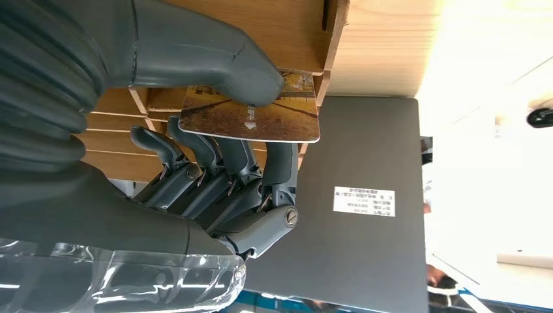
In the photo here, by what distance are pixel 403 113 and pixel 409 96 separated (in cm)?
2.9

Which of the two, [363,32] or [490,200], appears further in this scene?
[490,200]

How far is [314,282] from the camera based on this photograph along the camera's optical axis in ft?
0.95

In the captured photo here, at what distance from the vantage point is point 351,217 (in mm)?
309

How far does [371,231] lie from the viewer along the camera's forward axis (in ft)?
0.98

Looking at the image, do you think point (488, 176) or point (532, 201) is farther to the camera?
point (532, 201)

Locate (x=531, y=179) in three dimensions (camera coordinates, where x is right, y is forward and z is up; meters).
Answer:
(0.444, 0.483, -0.034)

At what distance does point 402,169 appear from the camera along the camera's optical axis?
0.32 meters

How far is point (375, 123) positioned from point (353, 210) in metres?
0.12

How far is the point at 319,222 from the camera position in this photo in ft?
1.03

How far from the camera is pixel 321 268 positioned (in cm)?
29.5

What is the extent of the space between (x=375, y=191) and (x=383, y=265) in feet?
0.26

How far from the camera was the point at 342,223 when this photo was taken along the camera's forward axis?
0.31m

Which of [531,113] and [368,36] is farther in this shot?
[531,113]

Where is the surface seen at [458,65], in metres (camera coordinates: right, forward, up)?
(0.188, 0.287, 0.097)

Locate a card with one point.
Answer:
(251, 117)

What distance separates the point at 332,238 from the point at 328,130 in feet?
0.44

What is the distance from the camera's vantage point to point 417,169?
1.036ft
